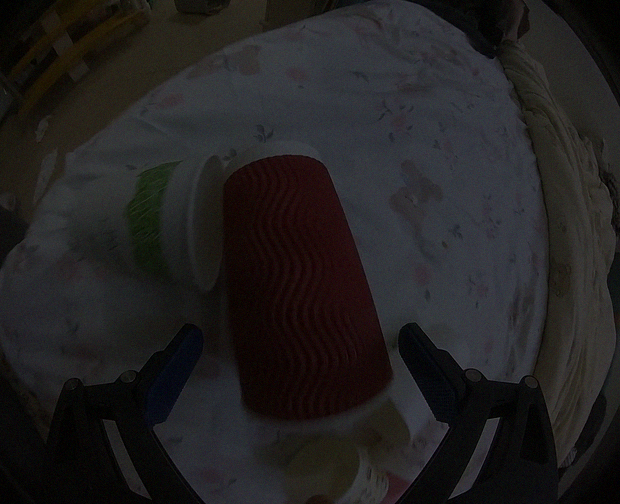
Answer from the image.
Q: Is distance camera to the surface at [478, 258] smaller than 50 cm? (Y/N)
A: Y
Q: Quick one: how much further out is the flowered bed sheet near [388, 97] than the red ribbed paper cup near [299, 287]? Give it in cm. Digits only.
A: 8.9
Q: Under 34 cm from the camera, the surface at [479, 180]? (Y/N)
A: Y
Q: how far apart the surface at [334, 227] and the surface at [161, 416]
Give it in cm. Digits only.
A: 10.5
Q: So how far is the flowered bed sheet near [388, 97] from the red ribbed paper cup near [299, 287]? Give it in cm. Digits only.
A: 20.6
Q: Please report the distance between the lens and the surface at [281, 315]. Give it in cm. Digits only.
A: 8.9
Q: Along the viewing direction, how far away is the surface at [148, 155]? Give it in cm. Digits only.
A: 12.4
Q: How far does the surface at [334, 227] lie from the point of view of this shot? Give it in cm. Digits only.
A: 10.5
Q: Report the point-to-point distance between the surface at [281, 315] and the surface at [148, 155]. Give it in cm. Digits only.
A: 13.5
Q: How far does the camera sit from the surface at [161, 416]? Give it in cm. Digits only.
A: 6.1
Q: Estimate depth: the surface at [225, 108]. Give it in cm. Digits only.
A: 13.7
